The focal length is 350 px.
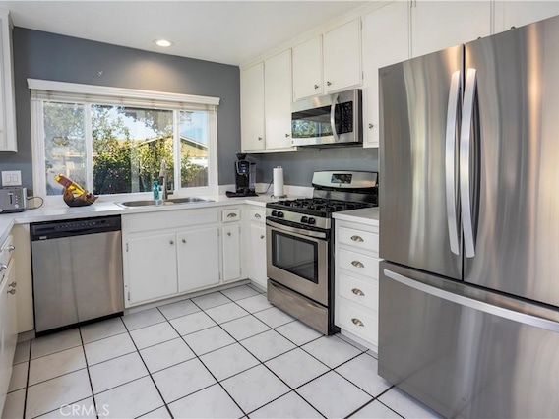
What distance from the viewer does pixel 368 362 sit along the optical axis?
87.1 inches

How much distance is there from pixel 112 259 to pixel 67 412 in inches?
47.4

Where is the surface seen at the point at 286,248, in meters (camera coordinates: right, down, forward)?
(0.06, 0.31, 2.82)

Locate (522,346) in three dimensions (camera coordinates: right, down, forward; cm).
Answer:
(92, 52, 136)

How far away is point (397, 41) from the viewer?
2310 millimetres

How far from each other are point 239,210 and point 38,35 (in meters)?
2.23

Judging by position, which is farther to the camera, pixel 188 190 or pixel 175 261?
pixel 188 190

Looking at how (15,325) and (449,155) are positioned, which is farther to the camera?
(15,325)

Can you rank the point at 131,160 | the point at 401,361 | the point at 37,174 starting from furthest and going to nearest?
the point at 131,160
the point at 37,174
the point at 401,361

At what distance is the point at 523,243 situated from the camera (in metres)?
1.34

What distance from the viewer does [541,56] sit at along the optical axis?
1261mm

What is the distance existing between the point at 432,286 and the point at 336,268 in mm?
840

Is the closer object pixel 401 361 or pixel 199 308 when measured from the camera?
pixel 401 361

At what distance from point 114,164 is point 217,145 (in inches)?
43.4

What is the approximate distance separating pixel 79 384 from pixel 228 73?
3.23 m

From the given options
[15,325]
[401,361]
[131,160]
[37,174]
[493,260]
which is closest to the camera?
[493,260]

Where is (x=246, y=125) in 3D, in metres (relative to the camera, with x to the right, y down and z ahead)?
(-0.37, -0.94, 3.90)

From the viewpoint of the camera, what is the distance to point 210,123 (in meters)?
3.85

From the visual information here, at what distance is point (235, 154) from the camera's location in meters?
4.03

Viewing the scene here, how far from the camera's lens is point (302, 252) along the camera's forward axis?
104 inches

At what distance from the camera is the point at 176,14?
8.33 feet

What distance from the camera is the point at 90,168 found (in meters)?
3.14

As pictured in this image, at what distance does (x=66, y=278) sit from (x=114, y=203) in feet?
2.83
